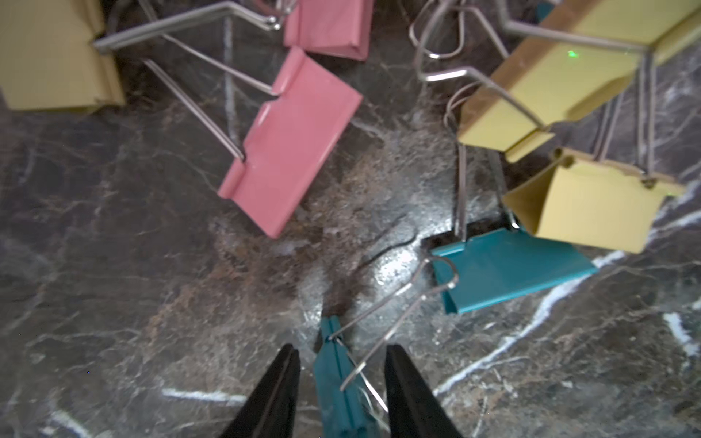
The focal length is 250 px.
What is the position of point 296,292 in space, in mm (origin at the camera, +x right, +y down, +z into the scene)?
(-21, 32, 112)

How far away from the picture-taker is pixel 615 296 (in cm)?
12.1

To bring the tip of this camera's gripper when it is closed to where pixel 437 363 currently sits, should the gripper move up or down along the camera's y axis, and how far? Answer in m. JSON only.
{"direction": "down", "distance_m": 0.021}

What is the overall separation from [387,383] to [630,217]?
0.106 m

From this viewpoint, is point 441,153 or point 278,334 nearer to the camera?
point 441,153

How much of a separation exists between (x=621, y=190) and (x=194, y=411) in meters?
0.208

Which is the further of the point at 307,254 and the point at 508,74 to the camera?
the point at 307,254

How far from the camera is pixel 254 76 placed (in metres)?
0.086

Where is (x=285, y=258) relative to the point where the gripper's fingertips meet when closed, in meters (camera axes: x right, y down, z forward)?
(-0.025, -0.034, 0.011)

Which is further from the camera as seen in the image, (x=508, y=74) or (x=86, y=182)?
(x=86, y=182)

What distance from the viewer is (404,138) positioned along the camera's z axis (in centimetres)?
9.5

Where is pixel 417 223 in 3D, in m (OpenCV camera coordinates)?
(0.032, 0.002, 0.105)

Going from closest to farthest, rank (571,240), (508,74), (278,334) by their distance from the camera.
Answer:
(508,74), (571,240), (278,334)

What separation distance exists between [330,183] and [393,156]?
0.087ft

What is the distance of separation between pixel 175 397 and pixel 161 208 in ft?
0.312

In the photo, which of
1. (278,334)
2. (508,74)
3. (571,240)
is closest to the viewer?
(508,74)

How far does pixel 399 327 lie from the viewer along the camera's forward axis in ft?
0.393

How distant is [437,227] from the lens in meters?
0.106

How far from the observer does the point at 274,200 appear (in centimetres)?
8.3

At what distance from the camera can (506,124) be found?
7.7 centimetres

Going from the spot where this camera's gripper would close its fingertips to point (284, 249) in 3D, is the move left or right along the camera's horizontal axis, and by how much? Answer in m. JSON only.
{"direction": "left", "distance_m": 0.025}

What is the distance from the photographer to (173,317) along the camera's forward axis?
0.112 m

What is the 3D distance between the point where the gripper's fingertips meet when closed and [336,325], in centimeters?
1.9

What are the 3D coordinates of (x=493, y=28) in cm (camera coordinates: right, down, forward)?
(5.3, -6.2, 8.6)

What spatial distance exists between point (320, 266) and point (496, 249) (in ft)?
0.240

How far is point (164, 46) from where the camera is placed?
0.270 ft

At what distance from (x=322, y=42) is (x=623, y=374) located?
0.218m
